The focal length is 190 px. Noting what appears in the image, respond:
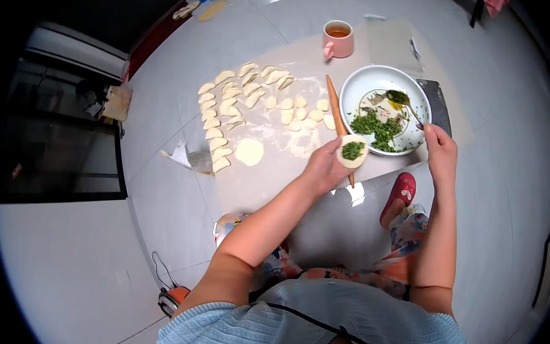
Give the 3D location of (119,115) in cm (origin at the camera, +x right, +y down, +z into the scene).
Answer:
(-135.5, -50.5, 122.1)

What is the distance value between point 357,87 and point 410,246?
427 mm

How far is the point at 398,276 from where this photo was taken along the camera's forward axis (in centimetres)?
32.9

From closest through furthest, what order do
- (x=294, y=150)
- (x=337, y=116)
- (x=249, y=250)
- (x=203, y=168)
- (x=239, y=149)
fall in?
(x=249, y=250) < (x=337, y=116) < (x=294, y=150) < (x=239, y=149) < (x=203, y=168)

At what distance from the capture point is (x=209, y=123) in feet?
1.923

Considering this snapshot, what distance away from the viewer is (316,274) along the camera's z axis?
1.425ft

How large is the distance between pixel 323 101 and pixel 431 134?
0.977ft

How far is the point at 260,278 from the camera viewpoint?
40.8cm

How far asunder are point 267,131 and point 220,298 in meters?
0.437

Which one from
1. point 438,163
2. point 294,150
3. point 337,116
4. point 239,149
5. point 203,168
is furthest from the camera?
point 203,168

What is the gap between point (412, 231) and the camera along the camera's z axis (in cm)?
42.9

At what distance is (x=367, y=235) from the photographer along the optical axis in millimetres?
732

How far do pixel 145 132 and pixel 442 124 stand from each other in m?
1.745

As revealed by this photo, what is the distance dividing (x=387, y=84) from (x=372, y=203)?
0.507 meters

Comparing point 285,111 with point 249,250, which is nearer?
point 249,250

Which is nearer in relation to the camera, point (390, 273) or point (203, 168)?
point (390, 273)

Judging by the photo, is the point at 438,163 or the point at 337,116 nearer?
the point at 438,163

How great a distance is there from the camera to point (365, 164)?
0.435 metres

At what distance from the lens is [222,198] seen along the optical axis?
1.857ft

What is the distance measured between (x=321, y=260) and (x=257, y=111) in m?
0.672

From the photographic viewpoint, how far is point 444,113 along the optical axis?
374mm

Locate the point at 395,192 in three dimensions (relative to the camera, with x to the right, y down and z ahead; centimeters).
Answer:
(49.5, 7.9, 67.9)

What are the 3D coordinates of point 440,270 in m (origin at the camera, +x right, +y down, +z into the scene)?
(0.299, 0.176, 0.217)
